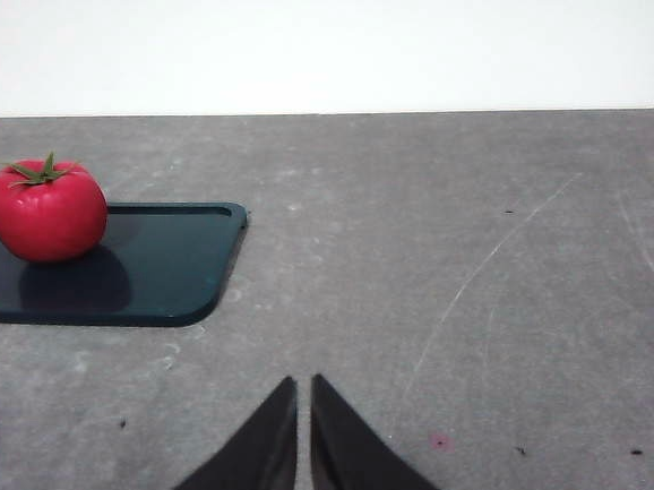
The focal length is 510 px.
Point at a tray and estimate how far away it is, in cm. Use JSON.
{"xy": [173, 260], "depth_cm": 38.6}
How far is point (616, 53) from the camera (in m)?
0.637
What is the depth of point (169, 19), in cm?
64.9
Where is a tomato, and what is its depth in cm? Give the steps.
Location: (46, 211)
Edges: (33, 159), (60, 260)
Span in the image = √((60 − 33)² + (260 − 159)²) = 105 px
Actual span ≈ 7.9 cm
Depth = focal length × actual span ÷ span in the image = 510 × 7.9 ÷ 105 = 38.4 cm
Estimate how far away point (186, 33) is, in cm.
65.6
